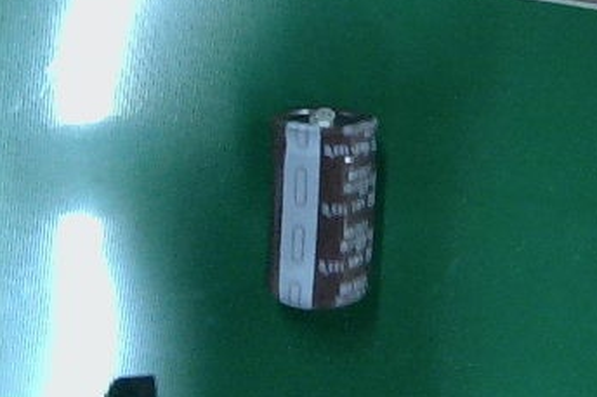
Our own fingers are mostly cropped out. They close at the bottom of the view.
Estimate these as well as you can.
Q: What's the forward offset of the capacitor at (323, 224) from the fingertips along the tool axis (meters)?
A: Around 0.069 meters
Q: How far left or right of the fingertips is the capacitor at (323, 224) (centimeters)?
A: Left: 1.6 centimeters
